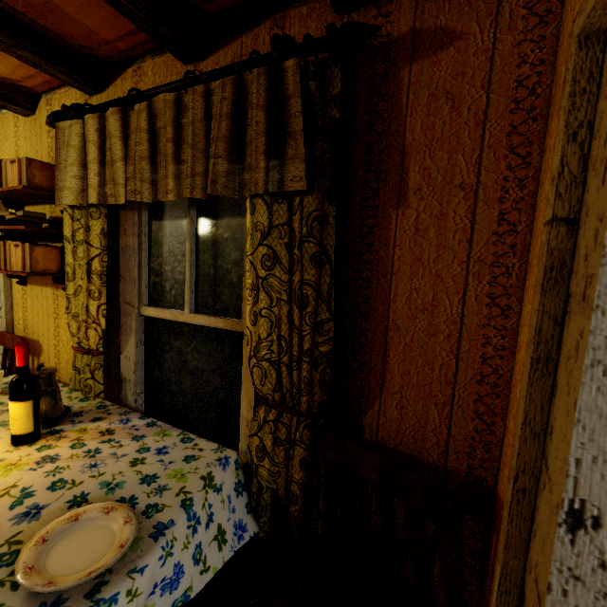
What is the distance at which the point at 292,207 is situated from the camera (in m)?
1.22

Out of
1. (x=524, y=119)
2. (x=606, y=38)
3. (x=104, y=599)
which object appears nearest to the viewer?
(x=606, y=38)

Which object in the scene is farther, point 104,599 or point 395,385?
point 395,385

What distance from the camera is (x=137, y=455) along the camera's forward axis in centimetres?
138

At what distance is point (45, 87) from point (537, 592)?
3.46m

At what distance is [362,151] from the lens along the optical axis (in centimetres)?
124

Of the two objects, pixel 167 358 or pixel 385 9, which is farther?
pixel 167 358

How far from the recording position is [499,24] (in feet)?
3.32

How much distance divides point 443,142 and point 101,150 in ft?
5.58

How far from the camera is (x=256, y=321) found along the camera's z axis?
4.36 feet

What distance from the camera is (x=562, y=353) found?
0.61 m

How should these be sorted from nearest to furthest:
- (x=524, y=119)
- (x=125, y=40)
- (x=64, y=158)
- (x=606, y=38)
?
(x=606, y=38) < (x=524, y=119) < (x=125, y=40) < (x=64, y=158)

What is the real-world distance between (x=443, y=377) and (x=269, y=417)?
749mm

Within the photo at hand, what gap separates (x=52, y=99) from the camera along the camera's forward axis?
2.16m

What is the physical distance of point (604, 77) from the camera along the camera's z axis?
0.56m

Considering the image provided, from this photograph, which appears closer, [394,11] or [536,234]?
[536,234]

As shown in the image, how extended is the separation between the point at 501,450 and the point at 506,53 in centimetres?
137

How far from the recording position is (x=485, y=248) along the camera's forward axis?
1.08 m

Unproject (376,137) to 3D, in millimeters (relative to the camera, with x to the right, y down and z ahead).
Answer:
(290, -661, 1213)

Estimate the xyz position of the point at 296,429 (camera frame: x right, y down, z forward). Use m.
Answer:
(-0.03, 0.54, 1.31)

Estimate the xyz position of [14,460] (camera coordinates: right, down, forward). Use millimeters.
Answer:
(-1241, 675, 1305)

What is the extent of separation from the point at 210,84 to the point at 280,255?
796 mm

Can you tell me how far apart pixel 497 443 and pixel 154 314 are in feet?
6.15
